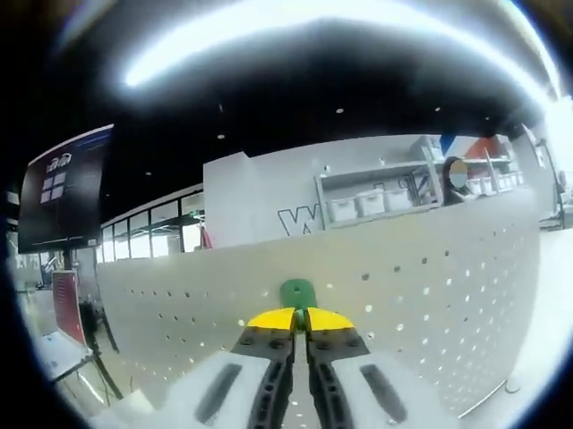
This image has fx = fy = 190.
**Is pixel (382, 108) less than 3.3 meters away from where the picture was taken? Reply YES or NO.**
YES

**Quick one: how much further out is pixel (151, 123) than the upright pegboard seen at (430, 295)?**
It's 1.47 meters farther away.

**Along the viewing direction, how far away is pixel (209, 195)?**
2.65 meters.

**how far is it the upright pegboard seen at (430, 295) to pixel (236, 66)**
About 2.05 meters, straight-line.

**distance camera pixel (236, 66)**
I'd say 1.29 meters.

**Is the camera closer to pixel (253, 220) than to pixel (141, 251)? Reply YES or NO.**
YES

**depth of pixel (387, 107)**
Looks like 2.08 meters.

